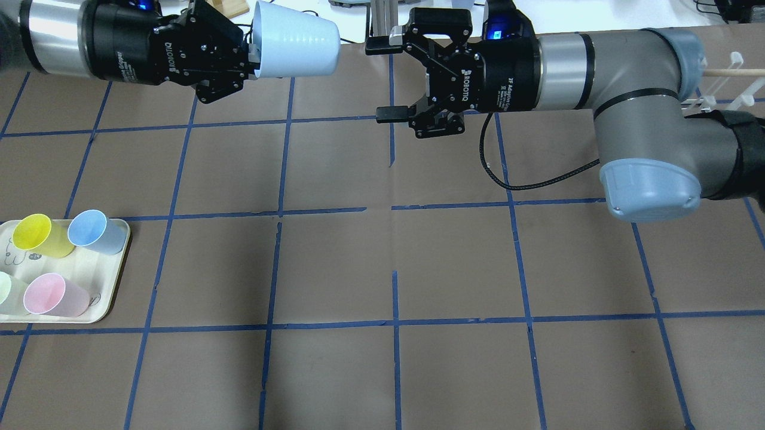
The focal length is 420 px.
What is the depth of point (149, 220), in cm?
90.5
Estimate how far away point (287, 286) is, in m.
0.829
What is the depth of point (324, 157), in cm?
94.5
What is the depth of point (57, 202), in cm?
94.0
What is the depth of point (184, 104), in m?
1.026
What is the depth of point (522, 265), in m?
0.820
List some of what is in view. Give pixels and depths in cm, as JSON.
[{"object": "pink plastic cup", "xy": [46, 293], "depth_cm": 80.1}, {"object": "cream plastic tray", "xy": [95, 262], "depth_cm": 86.7}, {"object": "pale green plastic cup", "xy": [14, 304], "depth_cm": 77.5}]
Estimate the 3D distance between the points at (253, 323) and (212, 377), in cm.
11.6
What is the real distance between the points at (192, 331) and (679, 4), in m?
1.504
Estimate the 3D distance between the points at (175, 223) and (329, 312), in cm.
39.8
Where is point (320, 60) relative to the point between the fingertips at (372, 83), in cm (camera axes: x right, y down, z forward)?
-5.5, -2.0, -1.4
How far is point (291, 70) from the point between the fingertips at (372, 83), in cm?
8.8
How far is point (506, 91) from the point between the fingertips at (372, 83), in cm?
14.4
